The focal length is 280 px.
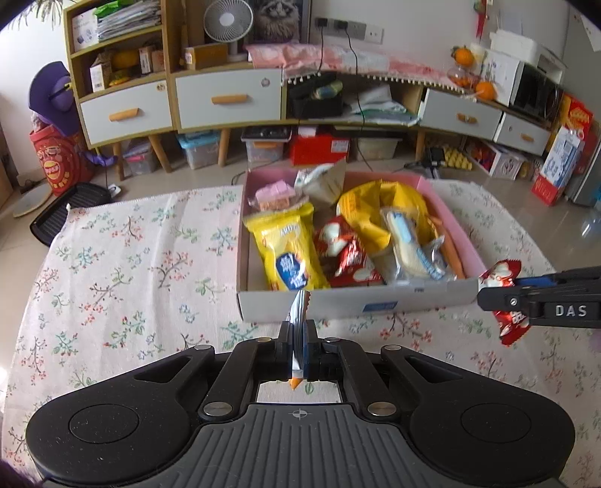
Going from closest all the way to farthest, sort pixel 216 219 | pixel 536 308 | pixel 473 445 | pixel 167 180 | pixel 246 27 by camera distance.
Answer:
1. pixel 473 445
2. pixel 536 308
3. pixel 216 219
4. pixel 246 27
5. pixel 167 180

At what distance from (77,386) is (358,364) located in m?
0.262

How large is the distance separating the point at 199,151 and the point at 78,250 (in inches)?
31.09

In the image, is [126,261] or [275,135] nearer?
[126,261]

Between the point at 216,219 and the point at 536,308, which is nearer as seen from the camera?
the point at 536,308

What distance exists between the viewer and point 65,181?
86.1 cm

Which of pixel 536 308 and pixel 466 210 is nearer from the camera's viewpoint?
pixel 536 308

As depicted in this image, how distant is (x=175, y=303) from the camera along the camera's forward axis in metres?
0.255

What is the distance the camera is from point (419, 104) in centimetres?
91.0

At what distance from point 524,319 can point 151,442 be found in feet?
0.746

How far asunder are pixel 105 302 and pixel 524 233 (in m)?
0.615

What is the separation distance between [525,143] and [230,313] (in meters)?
1.591

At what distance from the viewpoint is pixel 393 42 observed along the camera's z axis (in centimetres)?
91.8

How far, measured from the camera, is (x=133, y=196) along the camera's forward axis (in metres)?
0.885

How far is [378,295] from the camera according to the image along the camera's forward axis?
22.7 centimetres

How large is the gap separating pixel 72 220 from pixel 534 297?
0.542 meters

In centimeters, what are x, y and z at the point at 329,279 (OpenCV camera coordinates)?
(2.5, 1.7, 24.6)

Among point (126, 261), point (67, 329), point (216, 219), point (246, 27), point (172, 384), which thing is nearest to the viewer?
point (172, 384)

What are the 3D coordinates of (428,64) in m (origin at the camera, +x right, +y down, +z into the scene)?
(0.595, -0.918, 0.983)

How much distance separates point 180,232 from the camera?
0.321 m

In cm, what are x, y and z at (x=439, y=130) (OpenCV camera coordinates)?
(57.8, -54.0, 98.1)

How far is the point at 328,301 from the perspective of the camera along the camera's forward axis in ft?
0.745

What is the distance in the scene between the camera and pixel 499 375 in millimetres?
209
